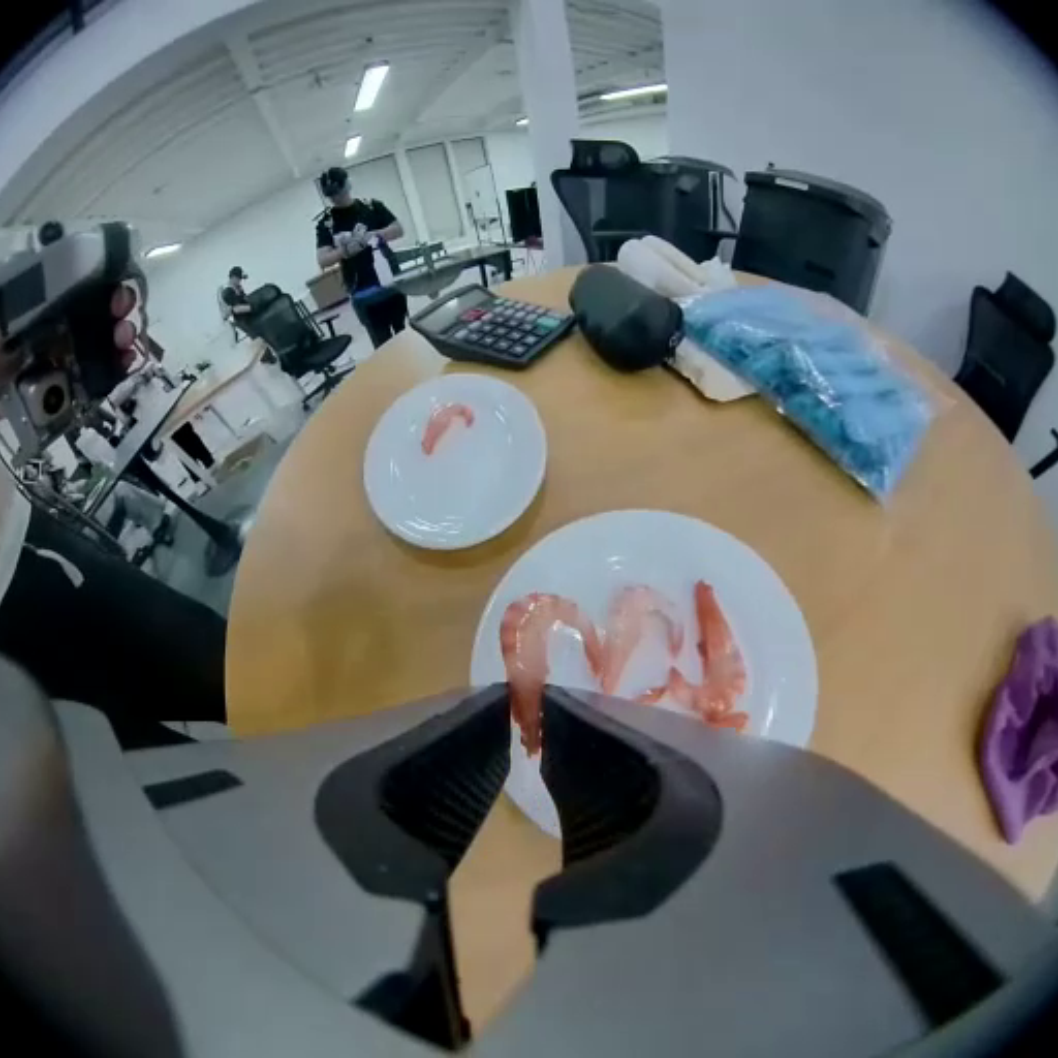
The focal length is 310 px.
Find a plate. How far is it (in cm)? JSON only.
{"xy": [451, 496], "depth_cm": 18.4}
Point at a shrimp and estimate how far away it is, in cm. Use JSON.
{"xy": [447, 414], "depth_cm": 22.7}
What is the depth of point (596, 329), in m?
0.233
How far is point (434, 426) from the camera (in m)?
0.222
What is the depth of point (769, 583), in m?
0.129
